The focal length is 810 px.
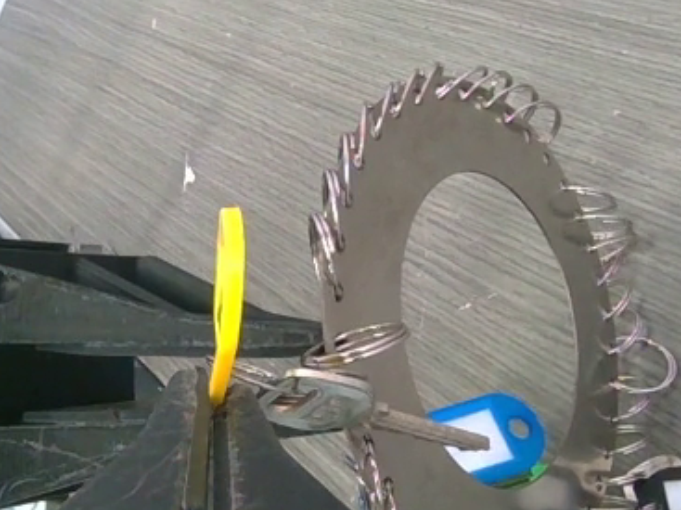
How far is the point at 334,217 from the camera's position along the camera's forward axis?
0.19 meters

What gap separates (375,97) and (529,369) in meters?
0.15

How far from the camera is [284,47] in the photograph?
42.3 centimetres

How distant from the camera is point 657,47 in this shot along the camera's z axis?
0.30 m

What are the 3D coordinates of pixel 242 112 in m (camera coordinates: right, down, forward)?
(-0.053, -0.076, 0.429)

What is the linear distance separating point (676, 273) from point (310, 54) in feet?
0.69

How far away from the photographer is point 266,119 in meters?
0.42

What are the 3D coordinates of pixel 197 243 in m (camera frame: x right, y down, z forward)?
(-0.077, -0.006, 0.424)

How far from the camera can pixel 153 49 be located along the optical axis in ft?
1.62

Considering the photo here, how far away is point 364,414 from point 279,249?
0.21 m

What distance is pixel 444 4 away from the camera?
0.37 meters

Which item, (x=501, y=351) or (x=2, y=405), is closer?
(x=2, y=405)

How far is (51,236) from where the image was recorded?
1.684ft

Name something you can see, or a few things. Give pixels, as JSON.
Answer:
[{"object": "yellow tag", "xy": [227, 295]}, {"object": "keyring", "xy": [362, 219]}]

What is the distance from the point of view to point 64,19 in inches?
22.57

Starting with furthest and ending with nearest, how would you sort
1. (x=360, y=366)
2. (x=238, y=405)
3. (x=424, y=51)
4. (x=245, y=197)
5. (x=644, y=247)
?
(x=245, y=197) > (x=424, y=51) > (x=644, y=247) > (x=360, y=366) > (x=238, y=405)

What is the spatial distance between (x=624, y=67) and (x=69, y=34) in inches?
15.68

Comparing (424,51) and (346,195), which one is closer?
(346,195)
